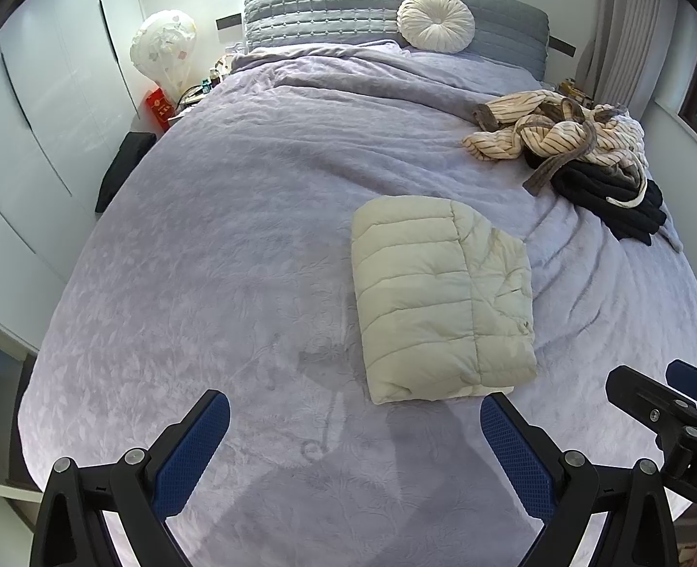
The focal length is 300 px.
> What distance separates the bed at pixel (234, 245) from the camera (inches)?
approximately 21.2 inches
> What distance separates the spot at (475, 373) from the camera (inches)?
approximately 14.0 inches
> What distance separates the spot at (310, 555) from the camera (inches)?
approximately 9.9 inches
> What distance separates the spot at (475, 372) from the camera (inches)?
approximately 14.0 inches
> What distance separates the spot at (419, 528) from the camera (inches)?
approximately 10.3 inches
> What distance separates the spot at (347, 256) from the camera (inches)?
approximately 20.2 inches
